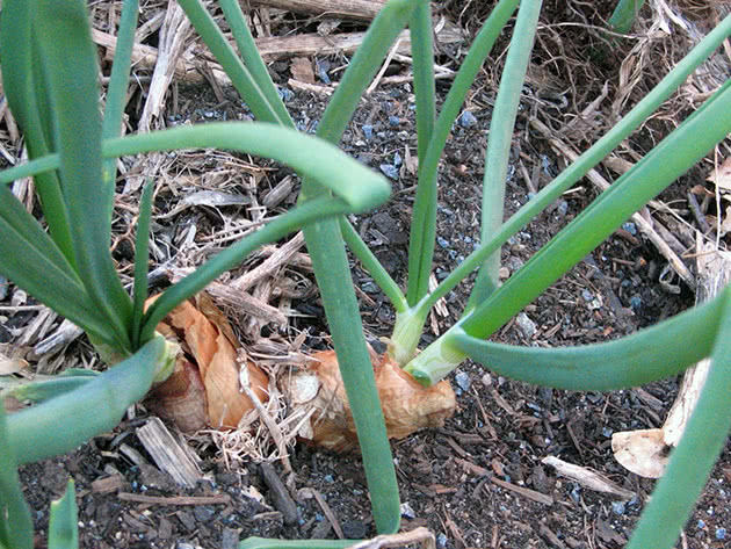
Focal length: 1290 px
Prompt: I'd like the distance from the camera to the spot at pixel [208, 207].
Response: 57.8 cm

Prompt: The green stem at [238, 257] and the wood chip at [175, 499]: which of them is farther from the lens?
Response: the wood chip

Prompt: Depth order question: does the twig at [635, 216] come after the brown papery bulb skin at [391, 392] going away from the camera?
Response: yes

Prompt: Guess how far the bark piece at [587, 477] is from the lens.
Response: 53.8 cm

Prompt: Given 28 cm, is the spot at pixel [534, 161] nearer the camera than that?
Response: no

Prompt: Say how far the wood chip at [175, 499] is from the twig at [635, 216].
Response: 28.9 cm

